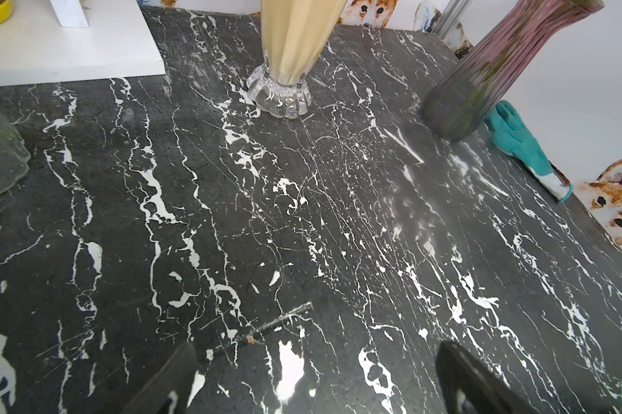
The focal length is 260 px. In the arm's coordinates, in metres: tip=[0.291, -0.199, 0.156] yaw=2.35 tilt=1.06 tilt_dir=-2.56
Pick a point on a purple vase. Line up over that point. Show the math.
Purple vase: pixel (456, 106)
Spot straight below the gripper: (259, 369)
Error right in the picture ≈ 0.264 m
Error up in the picture ≈ 0.346 m
Picture right, in the arm's axes = (cos(yaw), sin(yaw)) = (cos(2.35), sin(2.35)) = (-0.703, 0.711)
Picture up, in the arm's axes = (-sin(yaw), cos(yaw)) = (-0.711, -0.703)
Move = error right × picture right + error up × picture up = 0.264 × (-0.703, 0.711) + 0.346 × (-0.711, -0.703) = (-0.432, -0.056) m
Target = tip + move = (0.291, -0.199) + (-0.432, -0.056) = (-0.141, -0.255) m
Length of the move = √((-0.432)² + (-0.056)²) = 0.436 m
Lined up before the move (within 0.02 m)? 0.436 ≥ 0.02, so no
